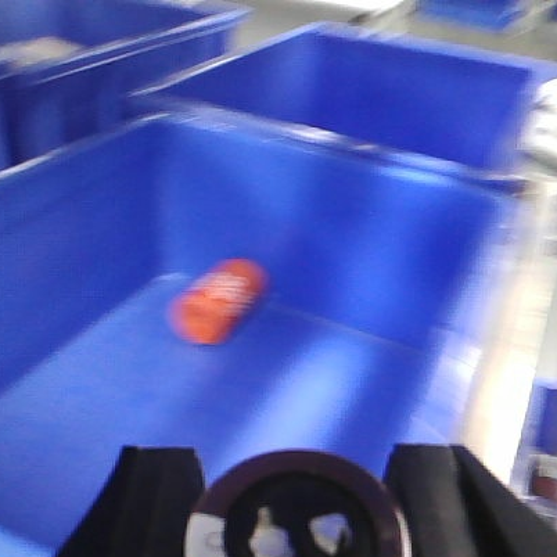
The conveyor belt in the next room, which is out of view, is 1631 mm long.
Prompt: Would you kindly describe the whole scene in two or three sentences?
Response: The view looks down into an open blue bin that holds a small orange-red cylinder near its far corner. More blue bins stand behind it and to the left, and a blurry, pale area runs along the right side. Dark gripper parts and a rounded dark object are visible at the bottom edge.

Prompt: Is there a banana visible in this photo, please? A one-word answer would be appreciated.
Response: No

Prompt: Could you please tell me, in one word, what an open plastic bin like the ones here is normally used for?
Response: Storage

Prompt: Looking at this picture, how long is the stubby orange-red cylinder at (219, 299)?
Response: ~9.2 centimetres

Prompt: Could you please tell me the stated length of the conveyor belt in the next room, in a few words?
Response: 1631 mm

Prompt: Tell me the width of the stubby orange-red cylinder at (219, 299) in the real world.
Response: ~4.7 centimetres

